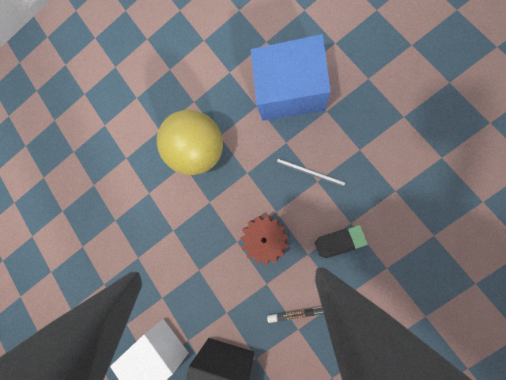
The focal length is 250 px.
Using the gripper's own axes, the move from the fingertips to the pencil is 5.5 cm right, 14.6 cm down and 9.4 cm forward.
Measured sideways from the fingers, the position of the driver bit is 7.5 cm right.
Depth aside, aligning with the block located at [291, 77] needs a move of 5.0 cm right and 7.3 cm up.
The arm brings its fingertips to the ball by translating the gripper 4.5 cm left, 2.0 cm up and 14.6 cm forward.
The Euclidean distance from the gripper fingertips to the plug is 17.2 cm.
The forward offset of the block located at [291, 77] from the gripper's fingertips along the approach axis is 17.9 cm.
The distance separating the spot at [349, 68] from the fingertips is 26.3 cm.
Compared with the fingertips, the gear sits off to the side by 2.0 cm right.
